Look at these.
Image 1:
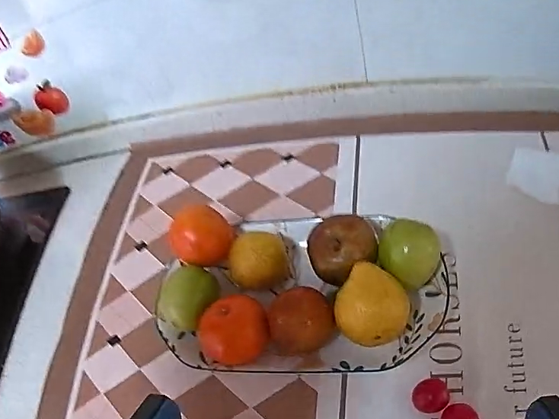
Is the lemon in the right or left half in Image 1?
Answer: right
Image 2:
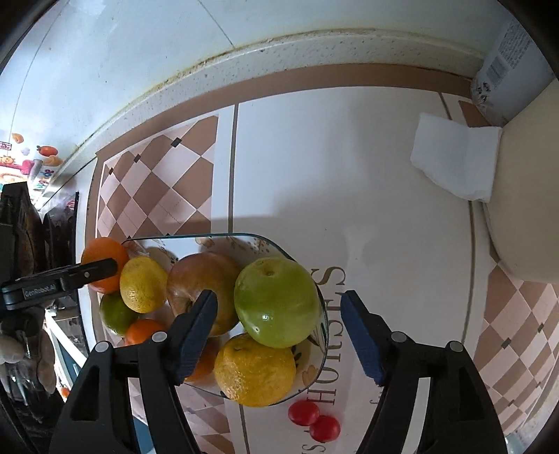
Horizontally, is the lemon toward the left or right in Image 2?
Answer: left
